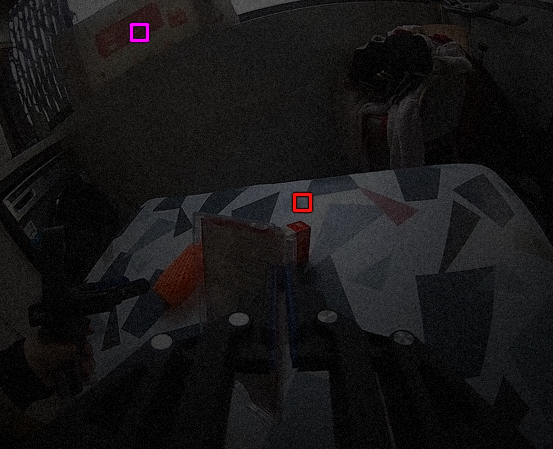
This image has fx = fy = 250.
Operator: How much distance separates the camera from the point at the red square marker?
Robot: 47.3 centimeters
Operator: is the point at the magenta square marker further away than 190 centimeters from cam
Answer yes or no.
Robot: no
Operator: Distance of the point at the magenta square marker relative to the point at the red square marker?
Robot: 122.1 centimeters
